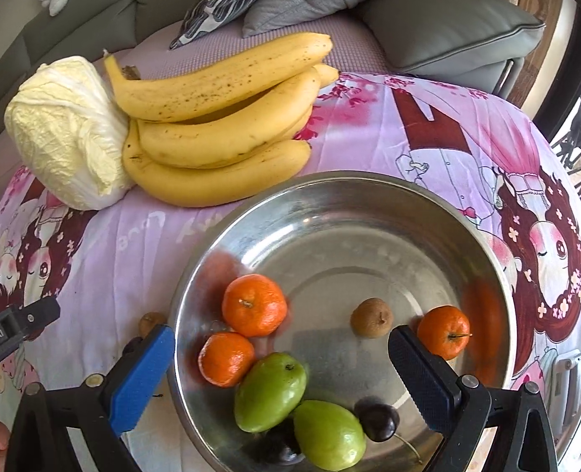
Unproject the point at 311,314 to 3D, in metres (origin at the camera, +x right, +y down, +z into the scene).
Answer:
(0.015, 0.054, 0.171)

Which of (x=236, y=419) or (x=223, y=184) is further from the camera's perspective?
(x=223, y=184)

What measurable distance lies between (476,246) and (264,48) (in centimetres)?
20.7

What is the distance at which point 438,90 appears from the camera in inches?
10.66

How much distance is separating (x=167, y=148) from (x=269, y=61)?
100 mm

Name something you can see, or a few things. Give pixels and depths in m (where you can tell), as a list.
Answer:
- dark cherry (378,418): 0.119 m
- cabbage (65,131)
- steel bowl (341,206): 0.187 m
- small brown fruit (371,317): 0.144 m
- cartoon cloth (107,240): 0.211 m

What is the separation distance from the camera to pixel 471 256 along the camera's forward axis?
0.151 metres

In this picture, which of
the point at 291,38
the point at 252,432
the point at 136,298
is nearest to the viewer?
the point at 252,432

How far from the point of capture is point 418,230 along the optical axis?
0.176m

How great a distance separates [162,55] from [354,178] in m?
0.504

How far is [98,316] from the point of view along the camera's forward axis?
17.8 cm

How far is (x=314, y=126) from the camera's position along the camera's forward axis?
250mm

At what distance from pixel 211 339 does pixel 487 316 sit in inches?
7.50

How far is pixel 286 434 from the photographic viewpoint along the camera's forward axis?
12.3cm

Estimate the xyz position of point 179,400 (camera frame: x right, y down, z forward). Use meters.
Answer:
(-0.067, 0.100, 0.124)

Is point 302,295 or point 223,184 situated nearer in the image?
point 302,295

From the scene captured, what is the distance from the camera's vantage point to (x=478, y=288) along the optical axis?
0.482 feet

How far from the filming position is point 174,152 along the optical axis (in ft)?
0.576
